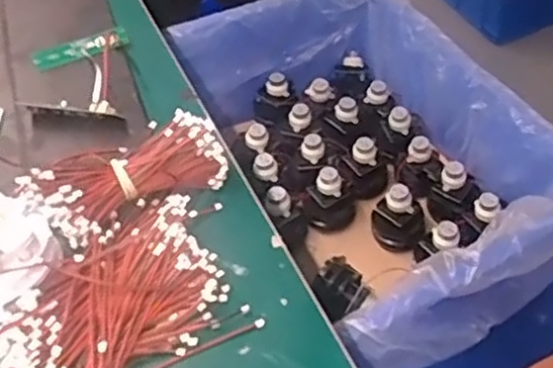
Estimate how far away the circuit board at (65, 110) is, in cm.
54.8
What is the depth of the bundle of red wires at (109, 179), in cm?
48.0
